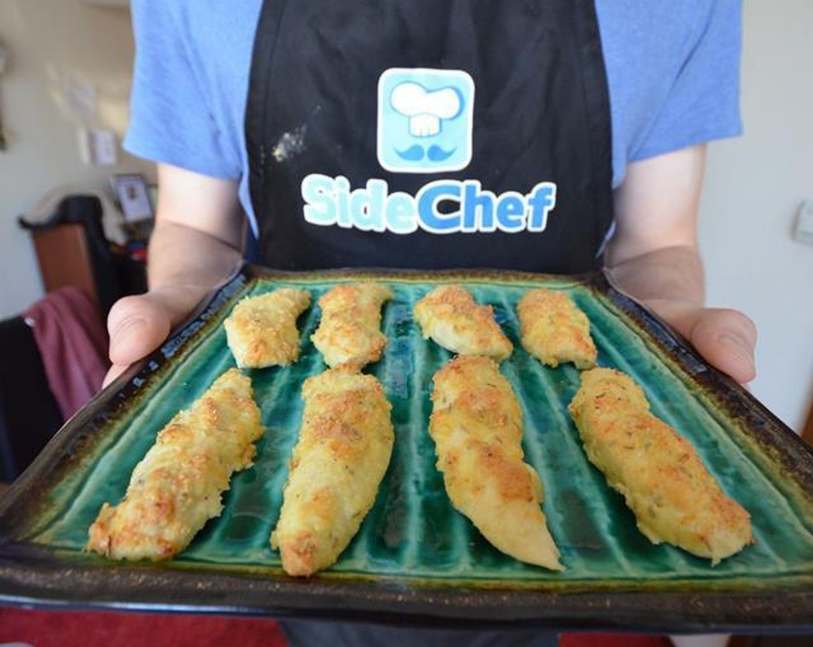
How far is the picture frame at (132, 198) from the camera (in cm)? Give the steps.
Edges: (126, 173), (140, 221)
Physical size ≈ 14.7 cm
Size in the image = √((140 - 126)² + (221 - 173)²) = 50 px
Focal length ≈ 600 px
Depth = focal length × physical size / size in the image = 600 × 14.7 / 50 = 176.4 cm
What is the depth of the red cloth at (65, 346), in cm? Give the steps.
Edges: (46, 294), (88, 401)
Physical size ≈ 18.5 cm
Size in the image = √((88 - 46)² + (401 - 294)²) = 115 px
Depth = focal length × physical size / size in the image = 600 × 18.5 / 115 = 96.5 cm
